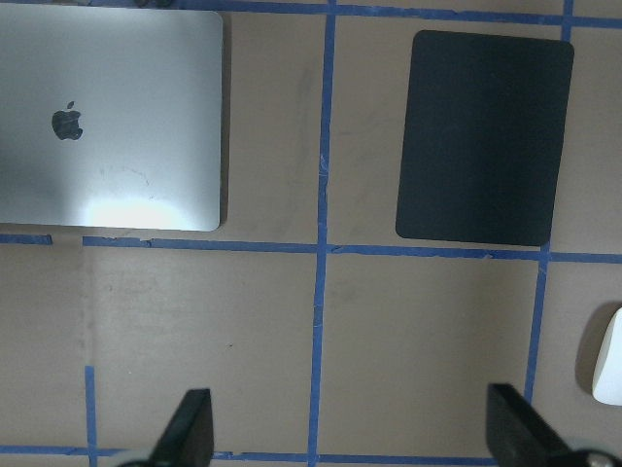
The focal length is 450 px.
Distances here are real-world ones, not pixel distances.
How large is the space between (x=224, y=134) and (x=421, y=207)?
0.709ft

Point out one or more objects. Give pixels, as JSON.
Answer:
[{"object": "mouse", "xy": [609, 370]}]

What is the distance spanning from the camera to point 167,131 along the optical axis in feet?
1.481

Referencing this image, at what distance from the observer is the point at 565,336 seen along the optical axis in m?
0.496

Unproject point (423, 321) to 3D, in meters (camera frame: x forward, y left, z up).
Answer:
(0.490, -0.116, -0.099)

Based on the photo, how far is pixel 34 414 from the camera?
0.494 meters

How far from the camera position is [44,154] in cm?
45.1

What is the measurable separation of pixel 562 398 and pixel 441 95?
36.4 cm

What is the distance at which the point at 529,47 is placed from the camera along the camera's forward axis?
447 mm

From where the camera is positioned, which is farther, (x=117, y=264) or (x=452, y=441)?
(x=452, y=441)

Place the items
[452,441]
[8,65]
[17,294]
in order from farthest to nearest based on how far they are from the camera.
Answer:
[452,441] > [17,294] > [8,65]

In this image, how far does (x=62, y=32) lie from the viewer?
1.428 ft

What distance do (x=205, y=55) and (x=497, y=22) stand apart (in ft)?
0.952

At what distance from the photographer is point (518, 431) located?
0.123 metres

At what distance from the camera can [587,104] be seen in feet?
1.504

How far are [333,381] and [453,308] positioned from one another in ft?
0.505

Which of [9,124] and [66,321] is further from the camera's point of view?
[66,321]

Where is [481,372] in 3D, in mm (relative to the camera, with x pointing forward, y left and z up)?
(500, -183, -158)
